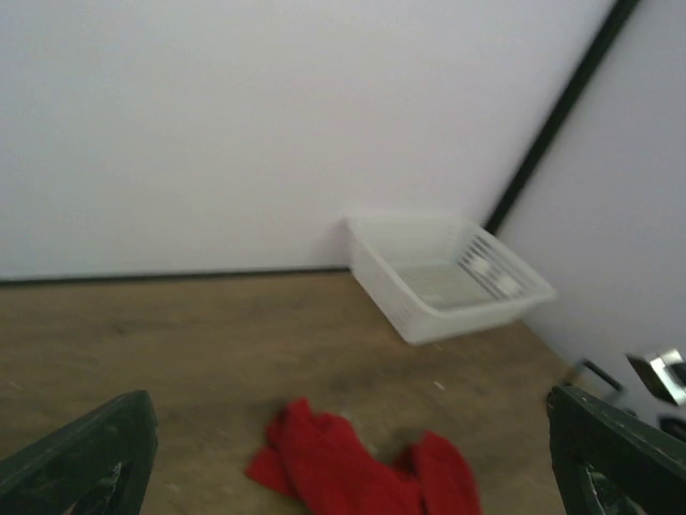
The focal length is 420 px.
What's the depth to the surface at (255, 416), in centimetres?
It's 48.5 centimetres away.
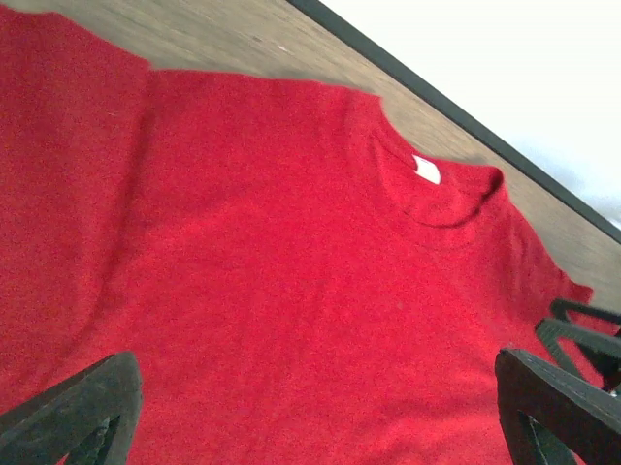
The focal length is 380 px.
What's the depth to the surface at (310, 112), in centimetres?
It's 27.9 centimetres away.
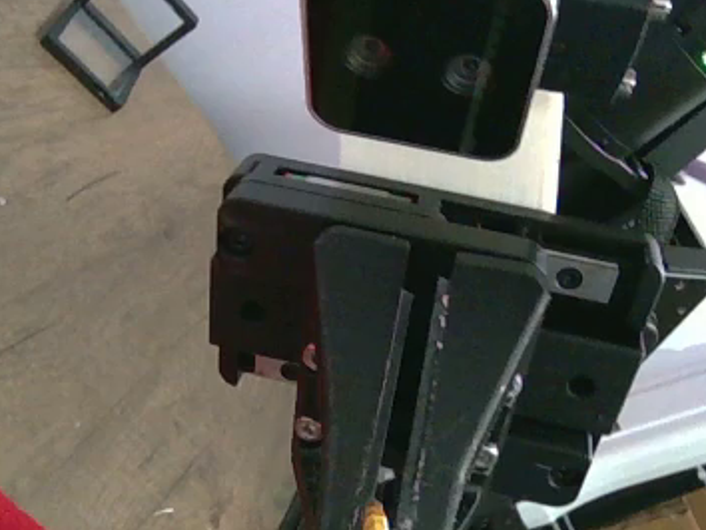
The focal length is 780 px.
What's the depth to the surface at (178, 357), in centimetres?
It's 51.1 centimetres away.
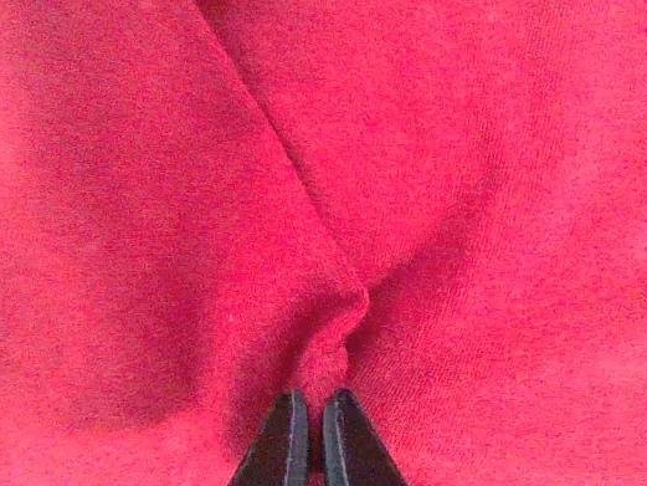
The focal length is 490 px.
What's the depth to the surface at (140, 320), in centimetres?
It's 11.4 centimetres away.
